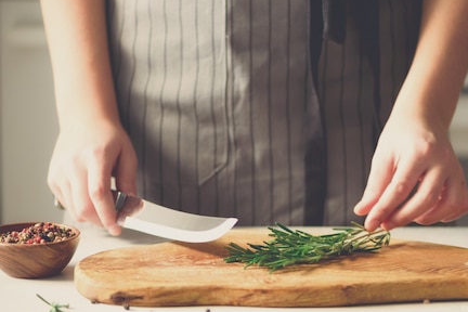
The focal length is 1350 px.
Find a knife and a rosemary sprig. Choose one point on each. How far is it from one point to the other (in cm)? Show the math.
Knife: pixel (168, 220), depth ≈ 141.5 cm
Rosemary sprig: pixel (306, 246), depth ≈ 137.0 cm
Difference across the image ≈ 14.7 cm
Depth difference = 141.5 - 137.0 = 4.5 cm
Total distance = √(difference across the image² + depth difference²) = √(14.7² + 4.5²) = 15.4 cm
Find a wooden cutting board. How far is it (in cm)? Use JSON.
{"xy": [299, 282], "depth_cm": 130.0}
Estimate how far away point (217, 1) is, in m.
1.626
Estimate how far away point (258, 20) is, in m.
1.625
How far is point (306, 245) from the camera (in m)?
1.377
